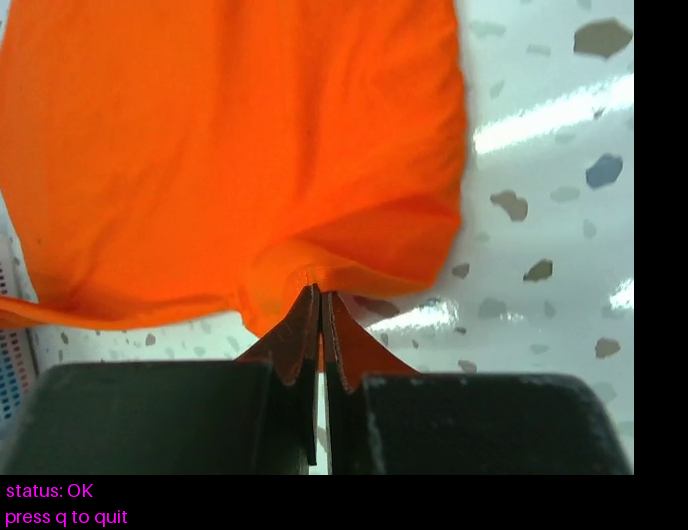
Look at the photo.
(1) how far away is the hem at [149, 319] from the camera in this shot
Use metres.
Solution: 0.352 meters
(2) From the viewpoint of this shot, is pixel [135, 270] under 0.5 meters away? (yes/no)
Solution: Yes
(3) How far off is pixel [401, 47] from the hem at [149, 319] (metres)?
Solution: 0.303 meters
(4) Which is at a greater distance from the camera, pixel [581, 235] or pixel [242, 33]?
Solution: Pixel [242, 33]
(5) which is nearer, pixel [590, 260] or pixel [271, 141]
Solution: Pixel [590, 260]
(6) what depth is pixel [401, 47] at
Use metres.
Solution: 0.206 meters
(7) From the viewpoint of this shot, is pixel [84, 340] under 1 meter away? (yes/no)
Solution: Yes
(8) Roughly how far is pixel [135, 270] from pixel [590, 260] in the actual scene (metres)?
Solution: 0.364 meters
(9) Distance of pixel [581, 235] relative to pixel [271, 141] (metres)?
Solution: 0.187 meters
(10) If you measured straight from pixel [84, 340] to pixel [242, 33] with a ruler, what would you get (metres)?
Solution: 0.416 meters
